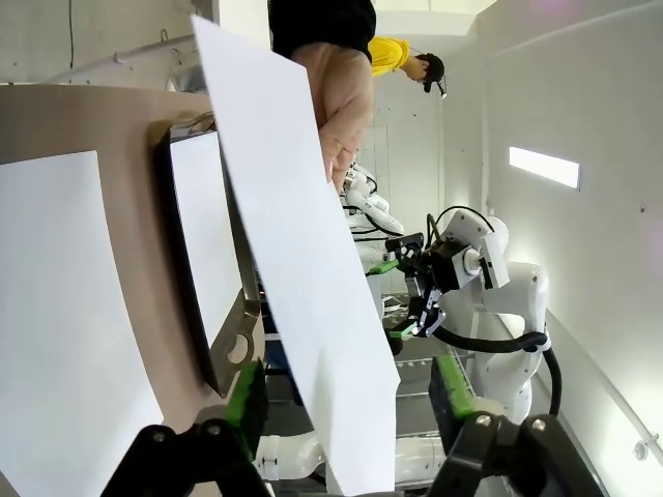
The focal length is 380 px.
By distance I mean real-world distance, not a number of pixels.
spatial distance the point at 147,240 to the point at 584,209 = 263.7cm.
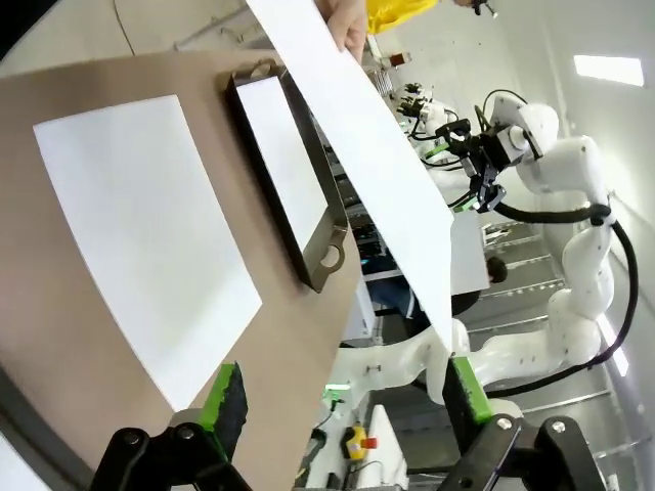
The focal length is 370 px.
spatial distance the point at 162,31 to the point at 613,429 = 468.3cm.
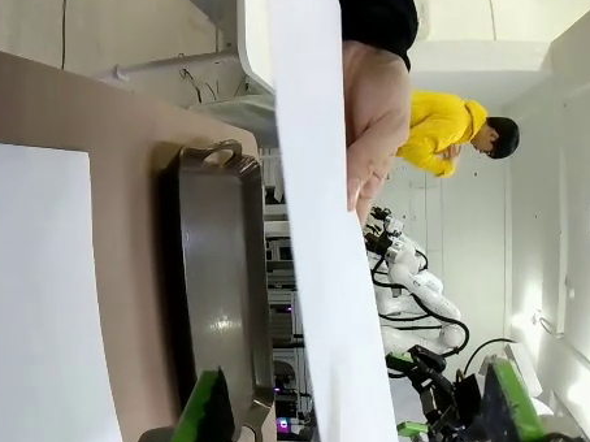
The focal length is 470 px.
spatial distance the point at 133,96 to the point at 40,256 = 18.0cm.
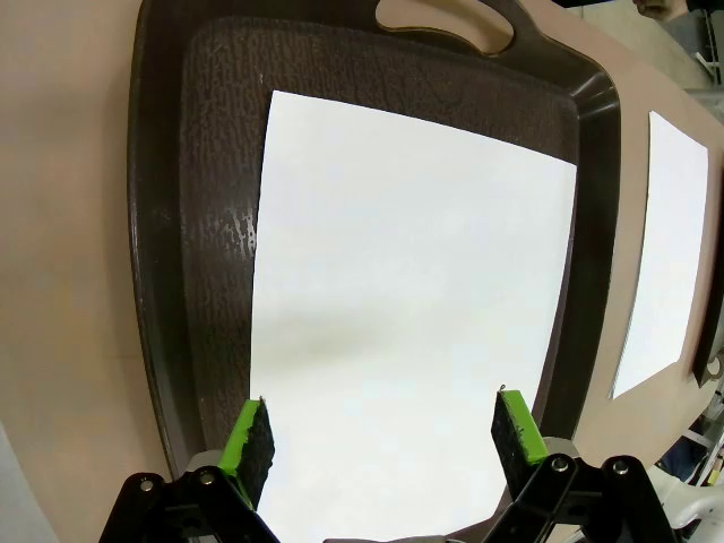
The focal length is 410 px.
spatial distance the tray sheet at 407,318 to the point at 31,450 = 21.7cm.
